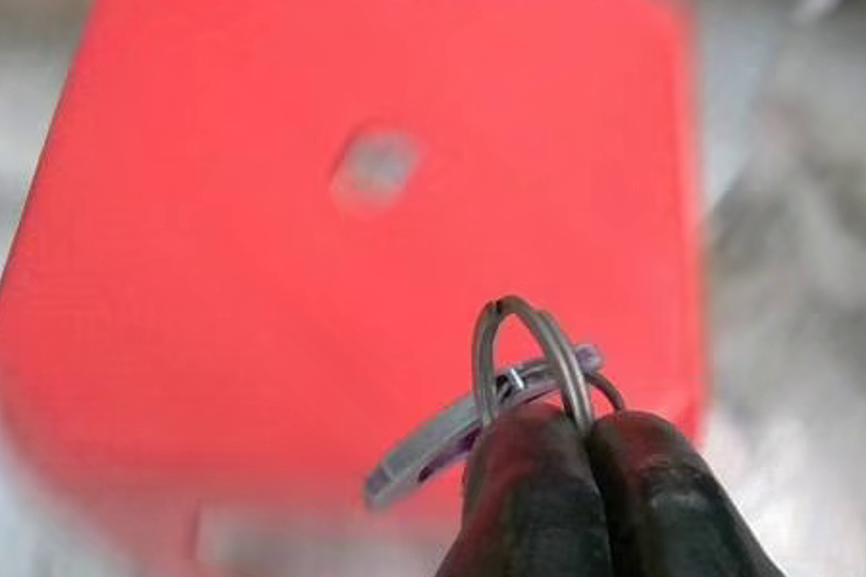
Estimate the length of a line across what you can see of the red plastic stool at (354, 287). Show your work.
Actual size ≈ 26.0 cm
Edge pixels: (0, 287), (697, 287)
Apparent size = 697 - 0 = 697 px
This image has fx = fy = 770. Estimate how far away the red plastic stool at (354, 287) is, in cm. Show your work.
Distance = focal length * actual size / apparent size = 770 * 26.0 / 697 = 28.7 cm
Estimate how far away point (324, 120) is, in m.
0.317
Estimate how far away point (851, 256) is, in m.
0.848
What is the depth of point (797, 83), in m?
0.920
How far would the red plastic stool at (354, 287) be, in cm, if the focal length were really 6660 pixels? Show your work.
Distance = focal length * actual size / apparent size = 6660 * 26.0 / 697 = 248.4 cm
